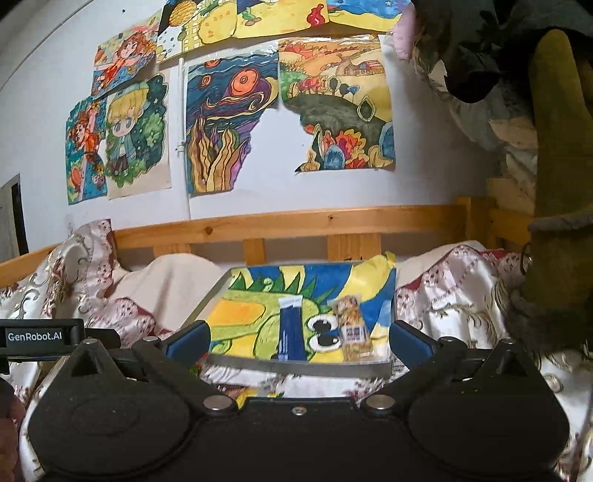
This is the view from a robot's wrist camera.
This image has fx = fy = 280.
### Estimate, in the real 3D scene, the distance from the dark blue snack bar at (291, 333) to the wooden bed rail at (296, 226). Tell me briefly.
25.3 centimetres or so.

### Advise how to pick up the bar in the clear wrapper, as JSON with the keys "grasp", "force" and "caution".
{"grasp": "pinch across the narrow sides near the middle", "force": "light", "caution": "avoid crushing the contents or tearing the wrapper"}

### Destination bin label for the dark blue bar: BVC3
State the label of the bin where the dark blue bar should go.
BVC3

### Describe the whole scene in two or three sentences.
A black gripper with blue pads faces a shallow, brightly painted tray holding two wrapped bars. The tray rests on patterned bedding in front of a wooden rail. Colorful paintings and drawings hang on the white wall behind it.

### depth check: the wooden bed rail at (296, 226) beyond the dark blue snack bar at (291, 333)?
Yep

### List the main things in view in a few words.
Gripper, tray, two wrapped bars, patterned bedding, wooden rail, wall paintings

